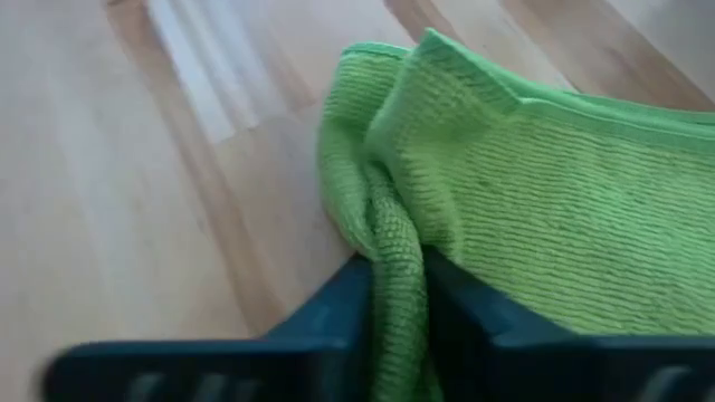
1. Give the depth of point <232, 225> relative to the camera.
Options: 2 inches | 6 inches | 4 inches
4 inches
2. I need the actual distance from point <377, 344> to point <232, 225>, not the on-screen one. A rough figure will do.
2 inches.
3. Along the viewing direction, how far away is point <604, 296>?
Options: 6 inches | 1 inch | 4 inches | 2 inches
4 inches
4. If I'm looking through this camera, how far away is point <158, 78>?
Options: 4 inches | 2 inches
4 inches
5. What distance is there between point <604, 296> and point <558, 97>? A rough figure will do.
2 inches.
